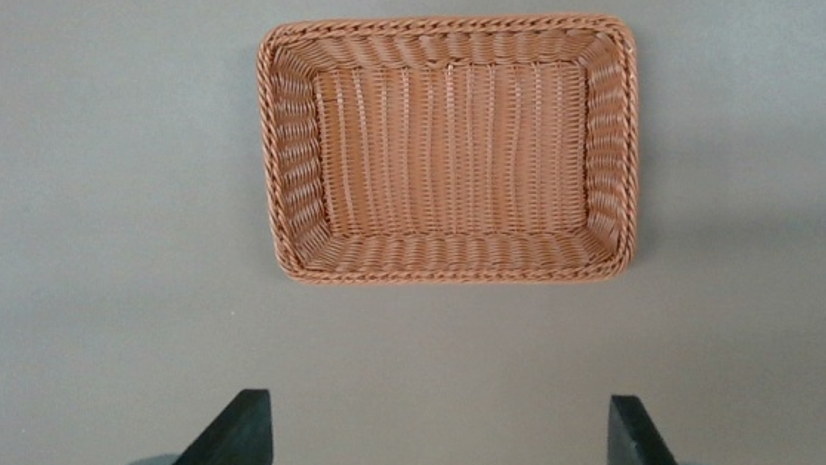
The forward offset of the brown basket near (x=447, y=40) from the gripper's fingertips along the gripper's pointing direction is 38.8 cm.
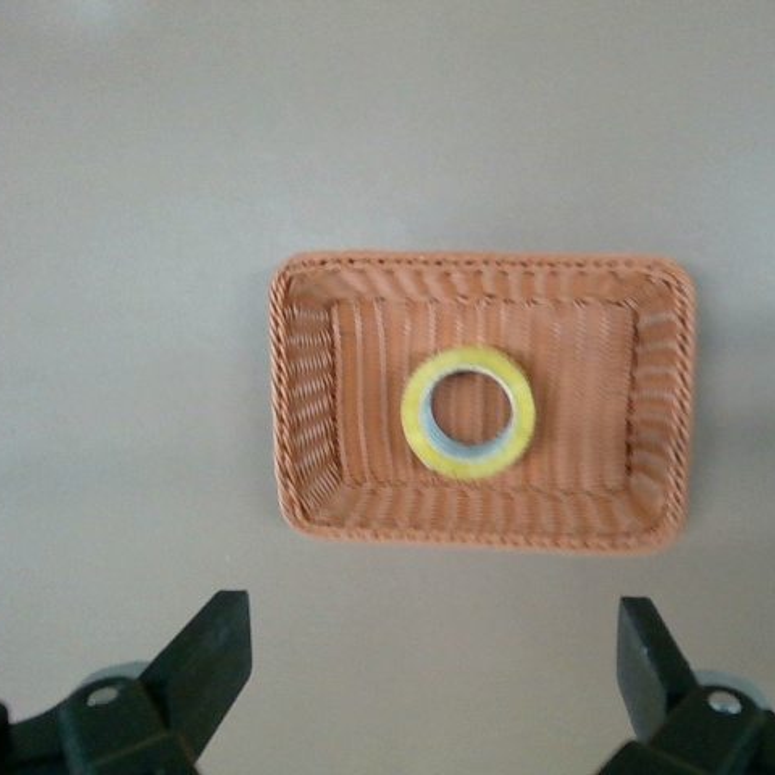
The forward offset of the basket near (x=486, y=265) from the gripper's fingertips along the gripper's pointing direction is 35.1 cm.
